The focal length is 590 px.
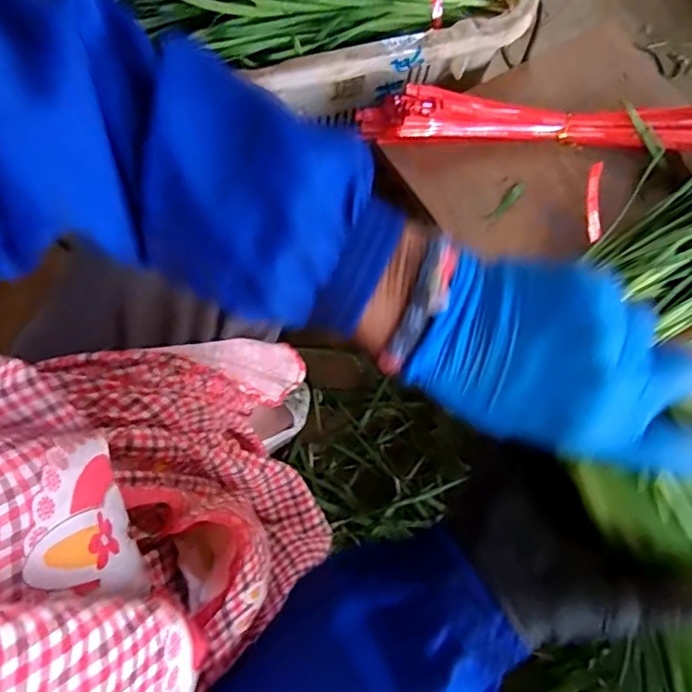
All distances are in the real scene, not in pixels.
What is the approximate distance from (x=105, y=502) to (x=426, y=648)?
0.162m

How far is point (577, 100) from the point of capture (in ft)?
2.236

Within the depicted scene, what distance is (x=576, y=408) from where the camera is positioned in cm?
23.8

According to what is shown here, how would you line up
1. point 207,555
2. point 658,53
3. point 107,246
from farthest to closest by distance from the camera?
point 658,53 → point 207,555 → point 107,246

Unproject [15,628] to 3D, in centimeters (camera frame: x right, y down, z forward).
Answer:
(-9.3, 7.9, 17.0)

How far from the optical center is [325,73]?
23.55 inches

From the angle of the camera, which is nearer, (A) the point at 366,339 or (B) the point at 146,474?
(A) the point at 366,339

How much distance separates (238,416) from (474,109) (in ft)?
1.337

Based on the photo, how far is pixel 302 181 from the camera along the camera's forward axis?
0.737ft

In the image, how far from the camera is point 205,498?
1.519 feet

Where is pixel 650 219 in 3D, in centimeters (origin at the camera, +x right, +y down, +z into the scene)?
(31.9, -13.4, 60.7)

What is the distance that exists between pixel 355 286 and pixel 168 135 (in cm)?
9.1

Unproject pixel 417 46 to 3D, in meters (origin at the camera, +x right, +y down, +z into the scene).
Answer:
(0.076, -0.319, 0.606)

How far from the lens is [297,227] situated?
0.733ft

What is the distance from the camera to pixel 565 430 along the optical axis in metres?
0.243

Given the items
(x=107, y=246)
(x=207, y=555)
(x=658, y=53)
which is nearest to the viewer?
(x=107, y=246)

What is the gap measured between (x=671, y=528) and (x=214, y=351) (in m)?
0.324

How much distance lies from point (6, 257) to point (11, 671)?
149 millimetres

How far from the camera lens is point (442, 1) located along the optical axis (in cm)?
64.3

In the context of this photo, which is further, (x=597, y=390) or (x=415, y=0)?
(x=415, y=0)

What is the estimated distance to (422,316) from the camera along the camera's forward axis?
0.244 meters

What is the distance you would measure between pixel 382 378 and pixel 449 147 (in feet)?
1.149
